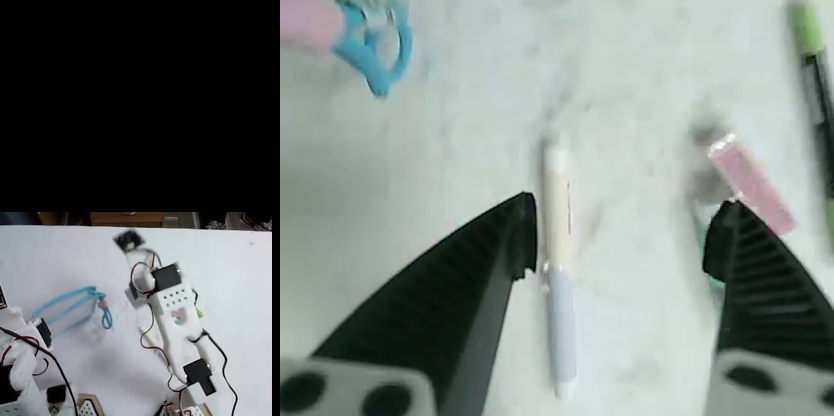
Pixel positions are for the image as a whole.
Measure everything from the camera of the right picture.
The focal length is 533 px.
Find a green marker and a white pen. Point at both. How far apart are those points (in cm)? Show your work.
Green marker: at (826, 134), depth ≈ 27.1 cm
White pen: at (559, 260), depth ≈ 26.9 cm
Offset in the image plane ≈ 14.9 cm
Depth offset = 27.1 − 26.9 = 0.2 cm
Total distance = √(offset in the image plane² + depth offset²) = √(14.9² + 0.2²) = 14.9 cm
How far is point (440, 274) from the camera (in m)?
0.10
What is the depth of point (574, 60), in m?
0.26
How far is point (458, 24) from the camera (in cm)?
25.8
